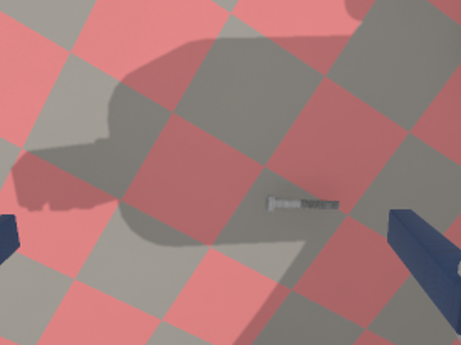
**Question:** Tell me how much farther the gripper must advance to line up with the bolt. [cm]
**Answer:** 2.2 cm

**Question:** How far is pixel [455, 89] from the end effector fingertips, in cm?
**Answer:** 8.9 cm

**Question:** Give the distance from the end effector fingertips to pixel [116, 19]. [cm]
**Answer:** 6.4 cm

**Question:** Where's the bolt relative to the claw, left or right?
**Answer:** right

